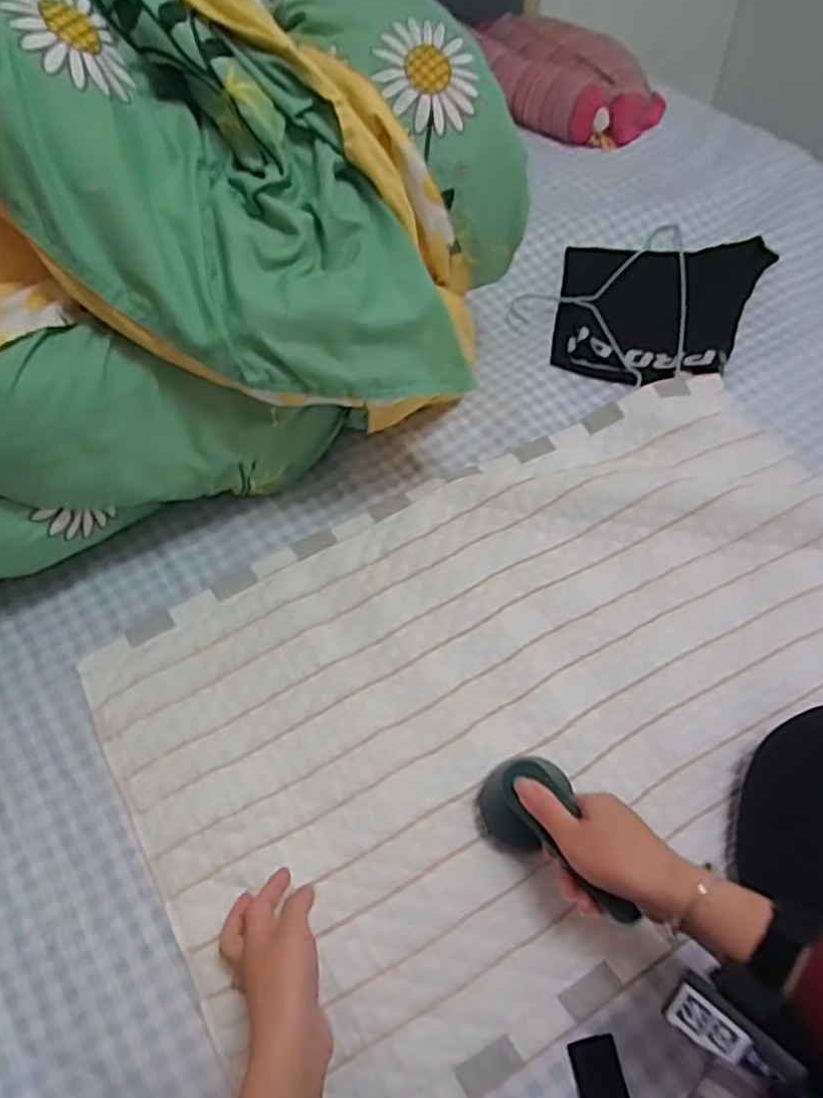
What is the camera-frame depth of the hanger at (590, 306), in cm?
88.1
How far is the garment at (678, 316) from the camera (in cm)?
86.7
